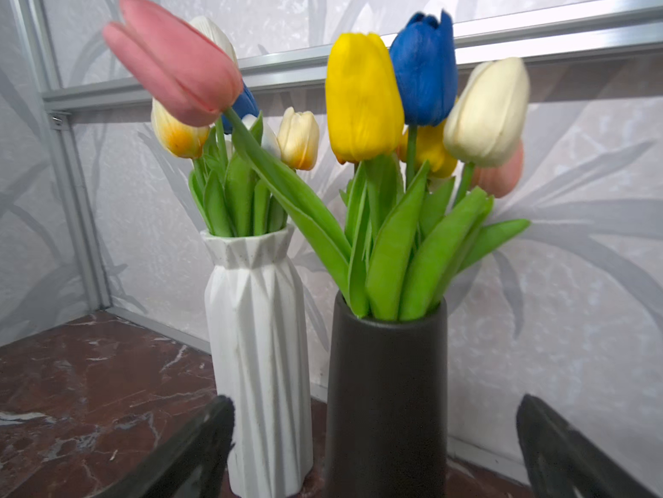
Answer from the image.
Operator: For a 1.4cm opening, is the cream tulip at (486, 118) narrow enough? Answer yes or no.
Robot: no
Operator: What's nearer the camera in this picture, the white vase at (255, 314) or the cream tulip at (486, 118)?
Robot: cream tulip
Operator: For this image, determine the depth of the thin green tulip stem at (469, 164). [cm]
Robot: 14.4
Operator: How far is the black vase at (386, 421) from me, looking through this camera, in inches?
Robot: 6.7
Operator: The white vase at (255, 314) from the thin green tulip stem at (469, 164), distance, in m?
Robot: 0.181
